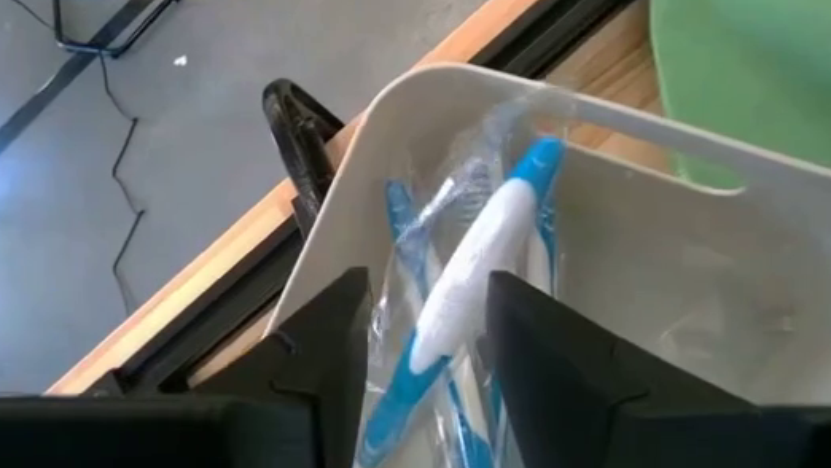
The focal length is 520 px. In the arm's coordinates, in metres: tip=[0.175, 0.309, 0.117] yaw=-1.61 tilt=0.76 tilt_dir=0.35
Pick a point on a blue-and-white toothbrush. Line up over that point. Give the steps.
Blue-and-white toothbrush: at (464, 276)
Spot straight below the gripper: (455, 317)
Gap right in the picture ≈ 0.004 m
Gap up in the picture ≈ 0.009 m
Picture right, in the arm's axes = (cos(yaw), sin(yaw)) = (cos(-1.61), sin(-1.61)) = (-0.039, -0.999)
Picture up, in the arm's axes = (-sin(yaw), cos(yaw)) = (0.999, -0.039)
Move = gap right · picture right + gap up · picture up = 0.004 · (-0.039, -0.999) + 0.009 · (0.999, -0.039) = (0.009, -0.004) m
Goal = tip + move = (0.175, 0.309) + (0.009, -0.004) = (0.184, 0.305) m
Distance to move = √(0.009² + (-0.004)²) = 0.010 m
Lined up to begin with (within 0.02 m)? 0.010 < 0.02, so yes
